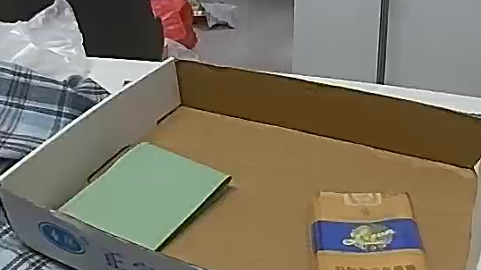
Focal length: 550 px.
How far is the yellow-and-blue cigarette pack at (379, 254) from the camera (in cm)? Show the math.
Actual size ≈ 5.3 cm
Edge pixels: (313, 253), (426, 255)
Size in the image = √((426 - 313)² + (255 - 253)²) = 113 px
Distance from the camera = focal length · actual size / size in the image = 550 · 5.3 / 113 = 25.8 cm
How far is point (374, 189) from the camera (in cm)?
33.4
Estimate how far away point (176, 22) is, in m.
2.44
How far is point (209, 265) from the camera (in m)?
0.27
